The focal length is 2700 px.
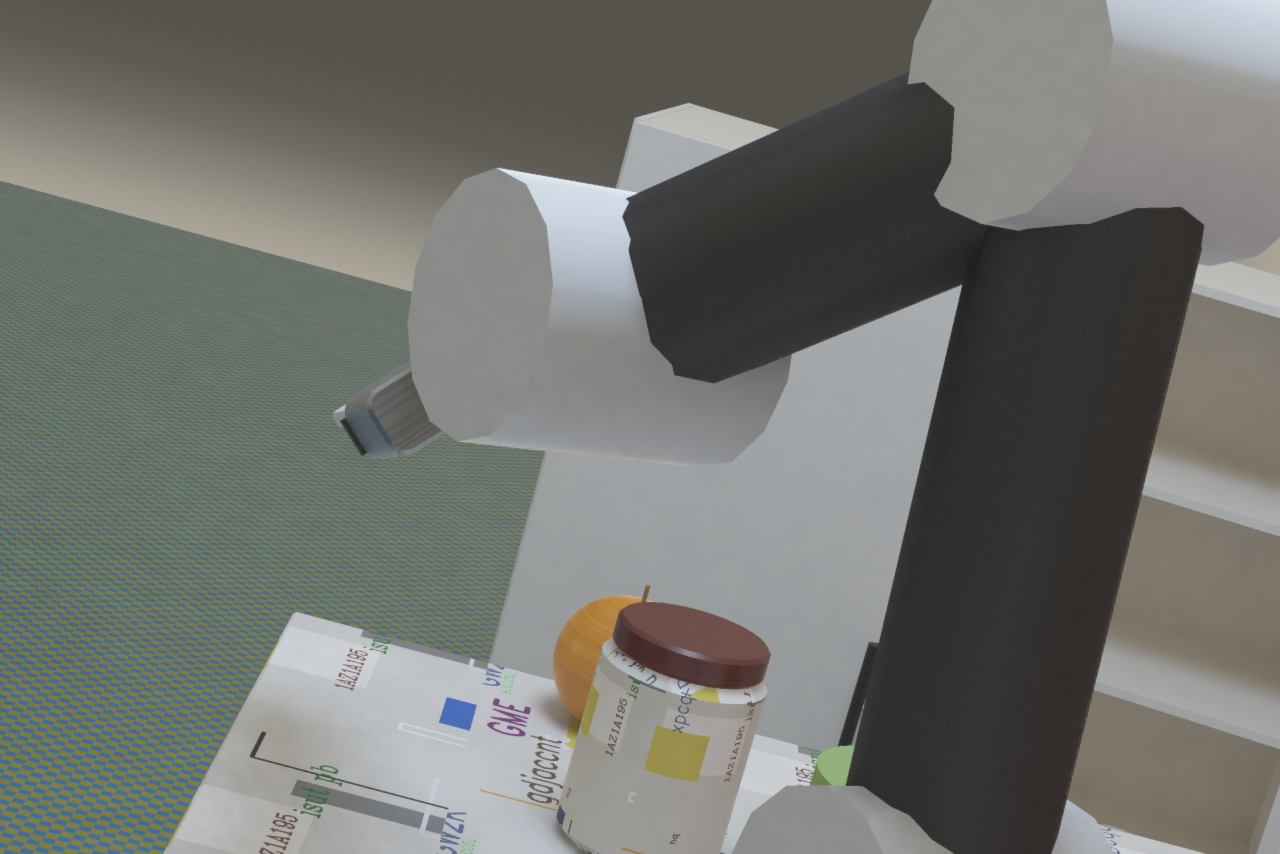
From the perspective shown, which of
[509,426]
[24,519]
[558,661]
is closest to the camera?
[509,426]

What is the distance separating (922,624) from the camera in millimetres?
858

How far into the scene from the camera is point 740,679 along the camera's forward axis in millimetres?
1254

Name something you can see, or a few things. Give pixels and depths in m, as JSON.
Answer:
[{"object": "jar", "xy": [664, 733], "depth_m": 1.249}]

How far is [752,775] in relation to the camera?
144.6 centimetres

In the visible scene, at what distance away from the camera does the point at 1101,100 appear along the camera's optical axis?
792mm

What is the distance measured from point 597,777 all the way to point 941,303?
994 mm

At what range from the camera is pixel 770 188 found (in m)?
0.873

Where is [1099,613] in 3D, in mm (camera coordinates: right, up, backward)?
(146, -59, -858)

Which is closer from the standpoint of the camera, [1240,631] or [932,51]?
[932,51]

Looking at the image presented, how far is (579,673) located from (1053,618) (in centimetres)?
60.0

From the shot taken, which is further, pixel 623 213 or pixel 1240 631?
pixel 1240 631

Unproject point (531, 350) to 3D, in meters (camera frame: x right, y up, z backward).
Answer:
(-0.035, 0.025, -0.880)

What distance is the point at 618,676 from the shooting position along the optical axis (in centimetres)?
125.8

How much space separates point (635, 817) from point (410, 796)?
0.365ft

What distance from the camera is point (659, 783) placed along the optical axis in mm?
1254

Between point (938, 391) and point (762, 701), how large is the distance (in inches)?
16.85

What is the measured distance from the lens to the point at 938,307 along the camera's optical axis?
2187mm
